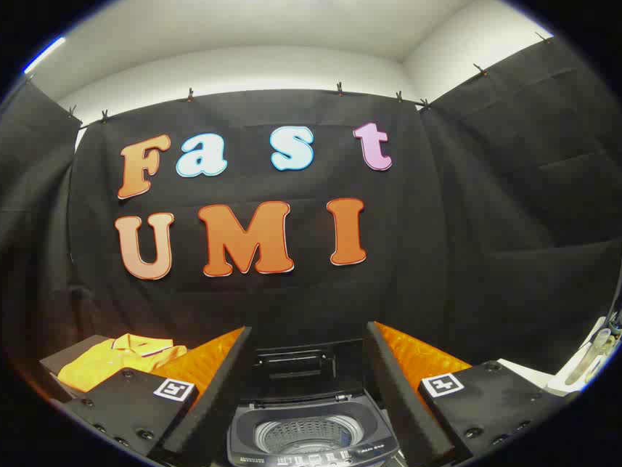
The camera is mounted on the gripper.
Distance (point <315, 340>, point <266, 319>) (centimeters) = 26
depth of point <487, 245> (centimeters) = 86
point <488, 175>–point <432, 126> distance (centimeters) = 52
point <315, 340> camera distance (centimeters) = 97
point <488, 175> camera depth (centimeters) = 84
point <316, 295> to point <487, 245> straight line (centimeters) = 85
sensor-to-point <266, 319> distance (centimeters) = 94
